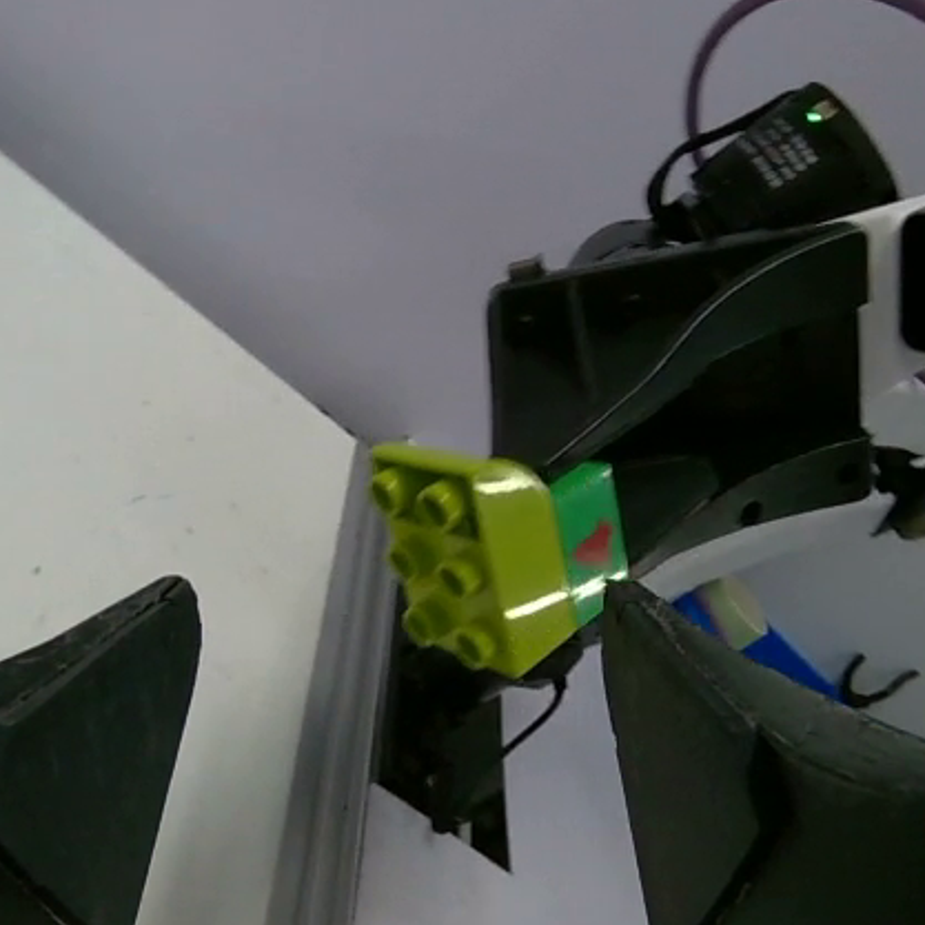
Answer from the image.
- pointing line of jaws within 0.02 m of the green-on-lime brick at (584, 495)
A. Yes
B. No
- B. No
